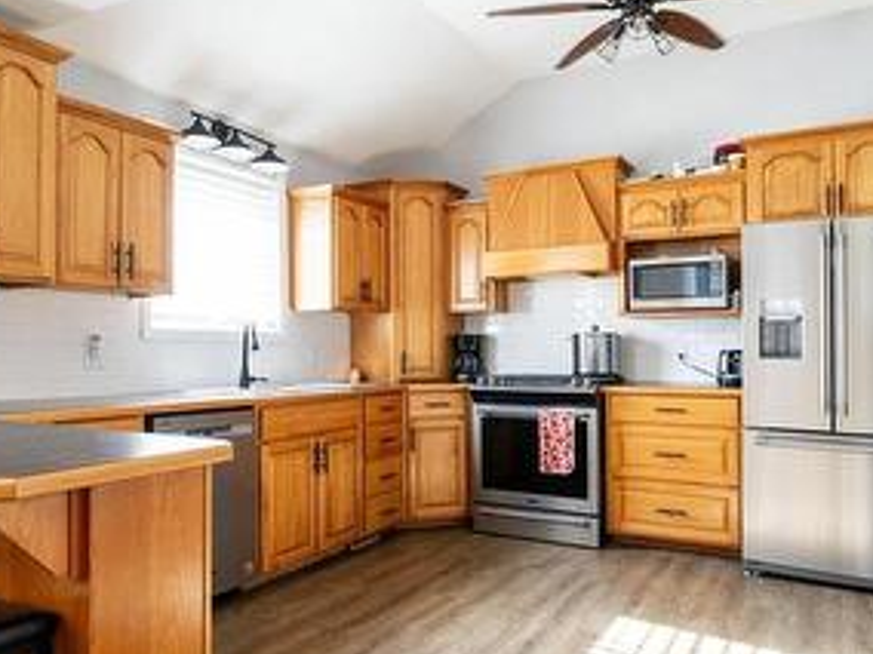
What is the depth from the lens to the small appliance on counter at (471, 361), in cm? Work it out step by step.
Edges: (470, 332), (470, 383)
True span across the line of sight ≈ 36.6 cm
Span in the image = 383 − 332 = 51 px
Focal length ≈ 720 px
Distance = focal length × true span / span in the image = 720 × 36.6 / 51 = 516.7 cm
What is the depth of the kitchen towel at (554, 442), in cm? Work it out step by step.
Edges: (556, 407), (556, 476)
True span across the line of sight ≈ 40.4 cm
Span in the image = 476 − 407 = 69 px
Distance = focal length × true span / span in the image = 720 × 40.4 / 69 = 421.6 cm
